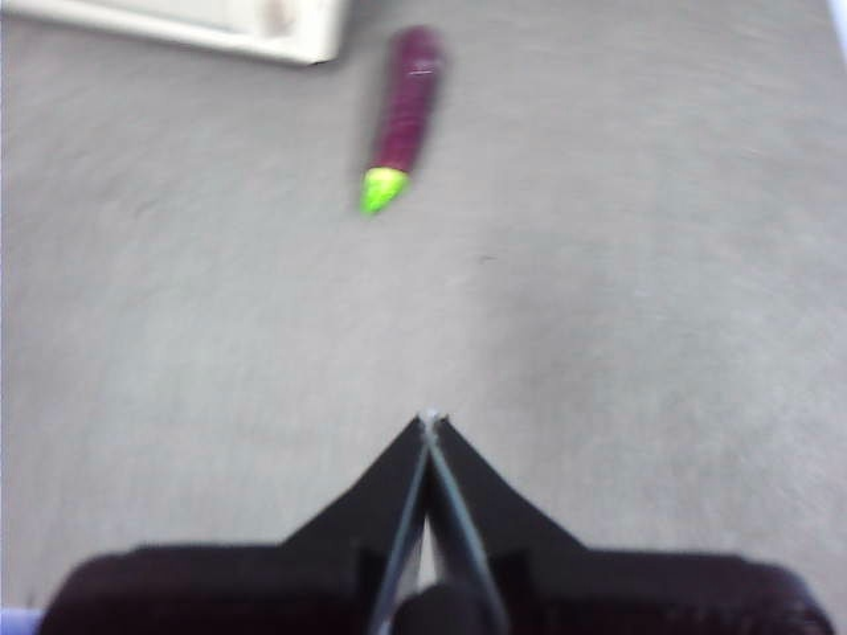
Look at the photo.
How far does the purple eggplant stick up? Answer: 4.3 cm.
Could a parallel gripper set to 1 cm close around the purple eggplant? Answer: Nope.
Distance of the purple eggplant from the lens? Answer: 46.7 cm.
